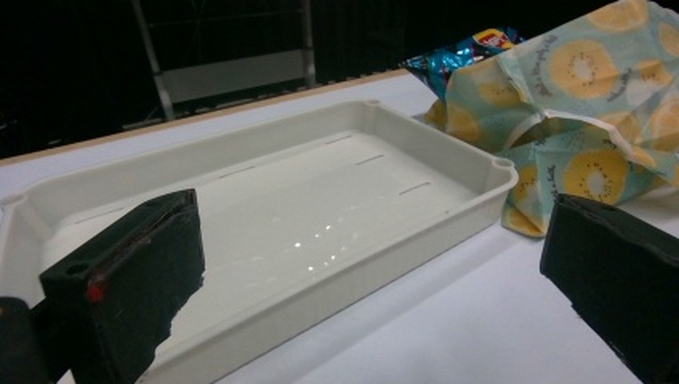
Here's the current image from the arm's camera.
[request] For this image, is point 335,248 less than 10 cm away from the camera? Write 1 for yes and 0 for no.
[reply] 0
[request] Work out how far point 593,58 is from the camera's viewpoint. Use centimetres. A rough figure will do. Digits only.
[reply] 26
[request] How far is point 615,88 away from point 335,248 (centimetres)? A rough figure will do. Digits only.
[reply] 24
[request] the depth at point 615,88 (centimetres)? A rough figure will do. Digits only.
[reply] 26
[request] Range to point 114,124 (centimetres)? A rough figure will do. Digits only.
[reply] 160
[request] Which one is less deep in the scene, point 237,234 or point 394,44?
[reply] point 237,234
[request] i need the depth for point 466,271
Use centimetres. A rough figure will do. Digits only.
[reply] 23
